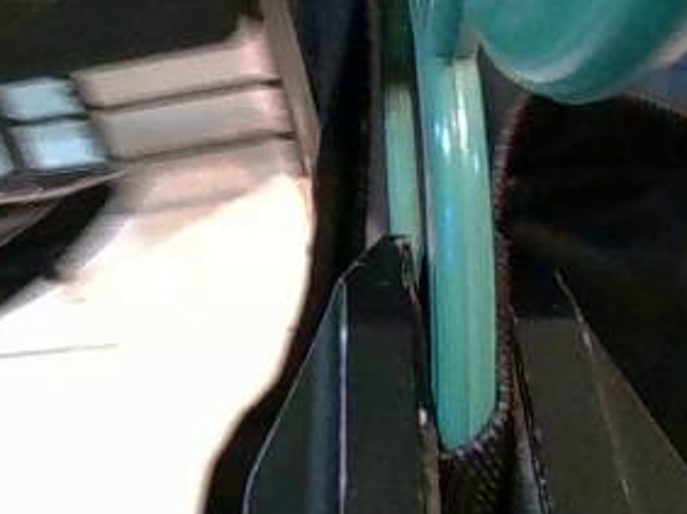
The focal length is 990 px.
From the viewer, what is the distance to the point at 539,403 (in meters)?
0.077

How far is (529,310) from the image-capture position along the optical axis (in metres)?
0.085

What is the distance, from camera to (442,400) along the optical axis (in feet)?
0.256

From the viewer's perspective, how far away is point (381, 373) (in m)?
0.077

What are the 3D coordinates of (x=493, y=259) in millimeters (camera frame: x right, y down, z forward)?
(12, 0, 81)

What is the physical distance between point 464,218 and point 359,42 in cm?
4.4

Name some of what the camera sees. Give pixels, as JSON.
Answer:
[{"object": "teal hanger", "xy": [447, 149]}]

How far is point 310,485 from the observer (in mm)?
71

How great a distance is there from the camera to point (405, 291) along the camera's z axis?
0.280 feet

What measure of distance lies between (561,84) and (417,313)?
0.027 m

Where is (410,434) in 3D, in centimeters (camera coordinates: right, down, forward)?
(0.5, 1.3, 7.3)

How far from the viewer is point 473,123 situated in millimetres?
84

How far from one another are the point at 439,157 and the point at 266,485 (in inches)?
1.20

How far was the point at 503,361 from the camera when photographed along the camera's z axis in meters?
0.080
